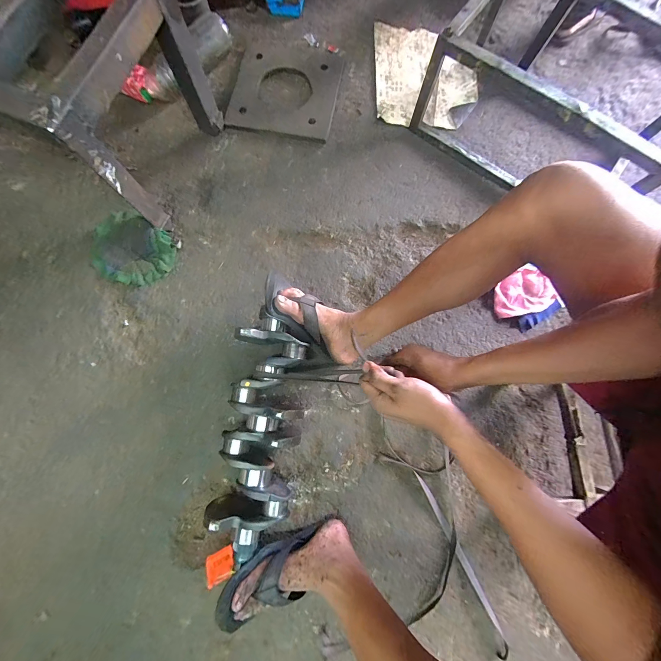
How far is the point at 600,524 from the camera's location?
16.00 inches

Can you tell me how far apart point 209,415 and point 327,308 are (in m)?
0.378

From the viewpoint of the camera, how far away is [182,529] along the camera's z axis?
62.3cm

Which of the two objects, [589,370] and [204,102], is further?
[204,102]

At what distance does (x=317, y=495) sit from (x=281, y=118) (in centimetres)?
101.8

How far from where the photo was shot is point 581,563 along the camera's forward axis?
9.65 inches

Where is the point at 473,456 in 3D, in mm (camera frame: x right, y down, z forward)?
(155, 137, 307)

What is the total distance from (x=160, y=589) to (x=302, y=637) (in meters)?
0.310

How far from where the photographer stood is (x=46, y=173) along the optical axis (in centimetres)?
75.6

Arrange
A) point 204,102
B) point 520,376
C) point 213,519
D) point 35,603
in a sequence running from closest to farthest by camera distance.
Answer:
1. point 520,376
2. point 213,519
3. point 35,603
4. point 204,102

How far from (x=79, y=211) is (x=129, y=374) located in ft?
1.581

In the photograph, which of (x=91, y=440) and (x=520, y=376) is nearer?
(x=520, y=376)

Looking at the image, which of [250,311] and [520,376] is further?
[250,311]

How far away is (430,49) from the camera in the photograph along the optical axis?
91.8cm

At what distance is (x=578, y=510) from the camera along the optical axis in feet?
1.831

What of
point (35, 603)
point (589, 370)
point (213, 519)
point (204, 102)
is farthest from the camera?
point (204, 102)

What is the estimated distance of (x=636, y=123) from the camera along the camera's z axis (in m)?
0.875

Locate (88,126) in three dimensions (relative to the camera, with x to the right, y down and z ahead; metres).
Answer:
(-0.426, -0.358, 0.499)

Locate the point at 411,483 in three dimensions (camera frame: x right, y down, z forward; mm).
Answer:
(182, 345, 640)

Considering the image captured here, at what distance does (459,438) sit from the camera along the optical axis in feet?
1.038

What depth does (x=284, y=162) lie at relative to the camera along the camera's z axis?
0.808 m

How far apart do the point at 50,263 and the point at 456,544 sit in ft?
4.009

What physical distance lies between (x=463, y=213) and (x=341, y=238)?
34.8cm
